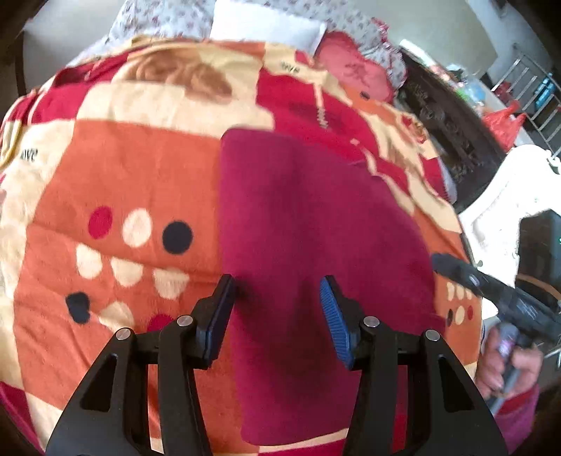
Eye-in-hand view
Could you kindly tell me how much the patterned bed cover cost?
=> Sorry, the photo can't show its price.
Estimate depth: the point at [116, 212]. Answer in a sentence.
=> The depth at the point at [116, 212] is 6.4 inches.
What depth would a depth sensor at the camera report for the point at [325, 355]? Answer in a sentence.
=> The point at [325, 355] lies at roughly 4.8 inches from the camera.
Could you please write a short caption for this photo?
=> A dark red cloth lies on a colourful patterned bedspread, with black gripper jaws reaching in from the bottom.
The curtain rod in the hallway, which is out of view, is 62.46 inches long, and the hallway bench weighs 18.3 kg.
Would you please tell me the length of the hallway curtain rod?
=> The hallway curtain rod is 62.46 inches long.
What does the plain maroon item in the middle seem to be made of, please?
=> It seems to be made of soft fabric.
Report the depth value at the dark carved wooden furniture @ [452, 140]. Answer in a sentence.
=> Measured from the camera, the dark carved wooden furniture @ [452, 140] is 30.0 inches away.
